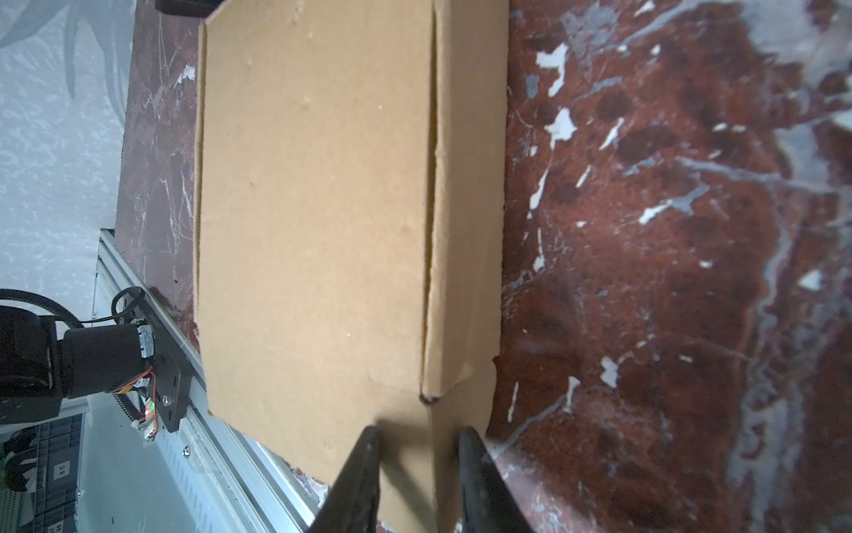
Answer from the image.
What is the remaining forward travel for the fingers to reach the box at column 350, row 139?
about 45 mm
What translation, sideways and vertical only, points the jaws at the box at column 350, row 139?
20 mm left; 78 mm up
